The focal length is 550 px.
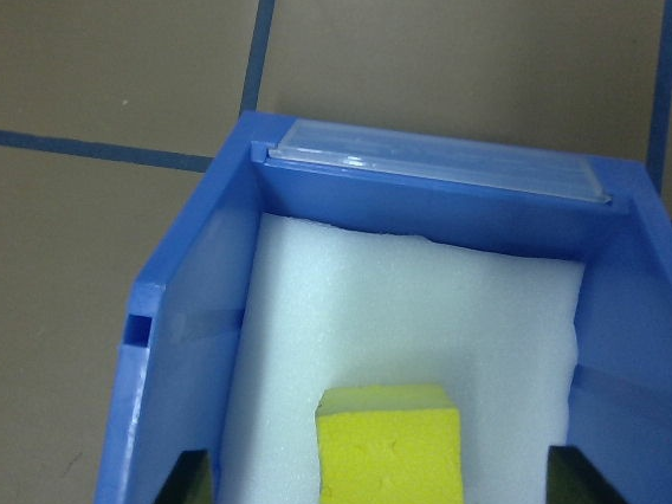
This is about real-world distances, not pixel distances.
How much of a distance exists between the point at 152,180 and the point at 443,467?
229 mm

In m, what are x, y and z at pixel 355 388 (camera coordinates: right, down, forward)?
(0.010, 0.069, 0.274)

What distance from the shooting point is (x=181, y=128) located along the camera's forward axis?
32.8cm

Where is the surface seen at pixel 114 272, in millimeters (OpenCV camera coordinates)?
(-133, 12, 327)

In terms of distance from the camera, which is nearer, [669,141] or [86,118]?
[669,141]

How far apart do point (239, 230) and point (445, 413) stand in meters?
0.12

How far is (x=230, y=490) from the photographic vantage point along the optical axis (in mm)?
276

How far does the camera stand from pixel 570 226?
0.25 meters

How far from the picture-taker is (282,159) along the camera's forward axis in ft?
0.82

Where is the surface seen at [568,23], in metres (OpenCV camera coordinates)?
(0.134, -0.132, 0.318)

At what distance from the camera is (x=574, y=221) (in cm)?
24.7

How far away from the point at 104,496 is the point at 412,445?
4.45 inches

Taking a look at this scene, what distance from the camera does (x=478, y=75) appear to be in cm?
31.9

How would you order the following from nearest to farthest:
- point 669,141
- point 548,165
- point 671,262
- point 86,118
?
point 671,262, point 548,165, point 669,141, point 86,118

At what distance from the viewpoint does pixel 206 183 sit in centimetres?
22.9

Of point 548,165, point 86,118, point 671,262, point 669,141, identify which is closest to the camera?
point 671,262

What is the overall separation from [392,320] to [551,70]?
0.17 m

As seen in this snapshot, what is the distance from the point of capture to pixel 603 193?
24.1cm

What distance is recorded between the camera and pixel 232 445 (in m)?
0.28

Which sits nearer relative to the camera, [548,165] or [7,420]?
[548,165]

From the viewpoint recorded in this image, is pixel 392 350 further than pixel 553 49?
No

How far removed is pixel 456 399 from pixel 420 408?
6.3 cm

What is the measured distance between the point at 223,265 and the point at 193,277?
33 millimetres
